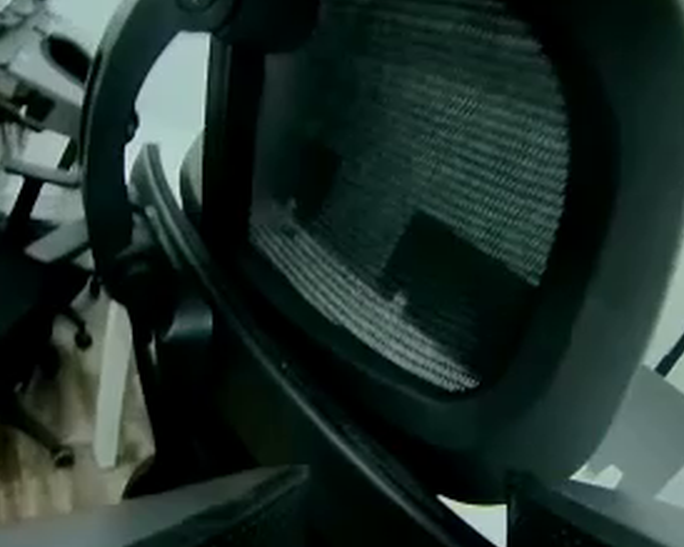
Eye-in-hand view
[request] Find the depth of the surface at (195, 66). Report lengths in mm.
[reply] Approximately 1918 mm
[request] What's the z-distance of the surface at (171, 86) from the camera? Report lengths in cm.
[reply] Approximately 190 cm
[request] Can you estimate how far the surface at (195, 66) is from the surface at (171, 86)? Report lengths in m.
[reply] Approximately 0.17 m
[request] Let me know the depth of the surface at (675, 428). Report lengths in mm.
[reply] Approximately 468 mm
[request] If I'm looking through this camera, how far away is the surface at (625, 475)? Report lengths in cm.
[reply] Approximately 52 cm
